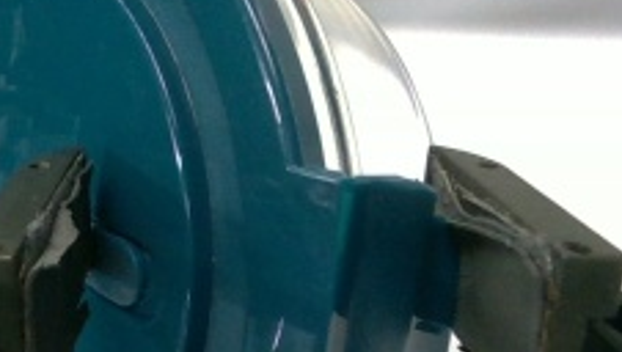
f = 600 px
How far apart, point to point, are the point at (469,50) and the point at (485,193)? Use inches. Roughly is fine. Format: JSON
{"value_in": 6}
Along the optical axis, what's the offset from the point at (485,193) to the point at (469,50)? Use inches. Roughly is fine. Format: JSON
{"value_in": 6}
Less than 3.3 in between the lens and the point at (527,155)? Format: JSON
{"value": false}
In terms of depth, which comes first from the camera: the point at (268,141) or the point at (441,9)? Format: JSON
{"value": "point at (268,141)"}
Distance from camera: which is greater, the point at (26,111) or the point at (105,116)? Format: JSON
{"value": "point at (26,111)"}
